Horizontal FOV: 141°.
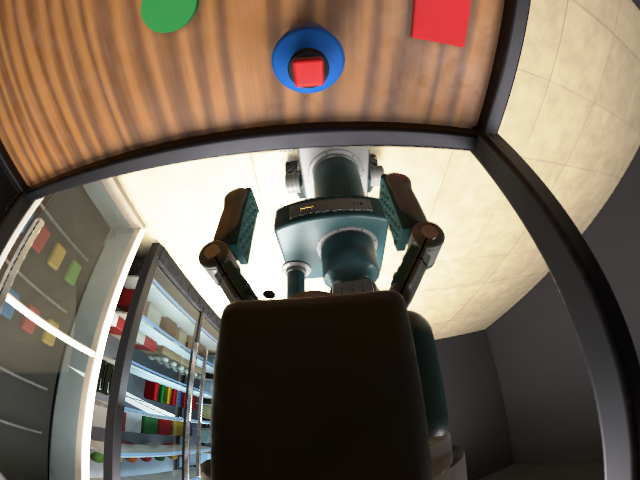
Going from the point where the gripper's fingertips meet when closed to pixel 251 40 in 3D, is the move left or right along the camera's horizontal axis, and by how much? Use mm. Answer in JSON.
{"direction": "left", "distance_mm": 94}

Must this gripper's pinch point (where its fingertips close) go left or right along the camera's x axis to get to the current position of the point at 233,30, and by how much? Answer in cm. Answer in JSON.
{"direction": "left", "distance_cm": 11.8}

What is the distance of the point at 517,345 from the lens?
338.3 centimetres

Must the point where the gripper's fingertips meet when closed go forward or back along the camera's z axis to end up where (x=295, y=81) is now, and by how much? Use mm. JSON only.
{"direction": "forward", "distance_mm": 46}

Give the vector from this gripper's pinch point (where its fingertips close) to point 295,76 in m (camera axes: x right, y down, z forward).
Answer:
(-0.016, -0.098, 0.042)

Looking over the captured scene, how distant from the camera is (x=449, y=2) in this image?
0.221m

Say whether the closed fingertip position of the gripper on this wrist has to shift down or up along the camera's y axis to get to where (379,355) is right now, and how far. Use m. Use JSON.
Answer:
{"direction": "down", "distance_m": 0.036}

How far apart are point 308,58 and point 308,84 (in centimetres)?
2.0

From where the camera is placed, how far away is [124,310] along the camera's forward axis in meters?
1.880

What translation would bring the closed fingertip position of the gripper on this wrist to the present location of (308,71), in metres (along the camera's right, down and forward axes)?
(-0.007, -0.100, 0.039)

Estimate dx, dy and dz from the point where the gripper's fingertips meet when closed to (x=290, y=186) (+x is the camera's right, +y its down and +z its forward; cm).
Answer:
(-12.3, -20.5, 95.5)

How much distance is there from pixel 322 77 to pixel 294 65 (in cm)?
2.2

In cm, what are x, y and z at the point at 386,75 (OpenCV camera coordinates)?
(10.0, -24.8, 32.9)

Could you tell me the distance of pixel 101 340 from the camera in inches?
43.72

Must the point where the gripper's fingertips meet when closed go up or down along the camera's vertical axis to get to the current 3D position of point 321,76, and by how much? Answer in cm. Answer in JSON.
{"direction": "up", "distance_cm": 9.8}

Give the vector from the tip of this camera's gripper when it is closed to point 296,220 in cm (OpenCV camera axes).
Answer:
(-5.5, -2.7, 50.3)

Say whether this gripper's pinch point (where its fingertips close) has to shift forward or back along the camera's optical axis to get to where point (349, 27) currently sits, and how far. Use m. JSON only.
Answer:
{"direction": "forward", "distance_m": 0.154}

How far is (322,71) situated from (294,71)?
20 mm

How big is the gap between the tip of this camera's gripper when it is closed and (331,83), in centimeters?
15.2

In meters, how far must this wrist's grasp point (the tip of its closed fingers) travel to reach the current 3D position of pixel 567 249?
0.311
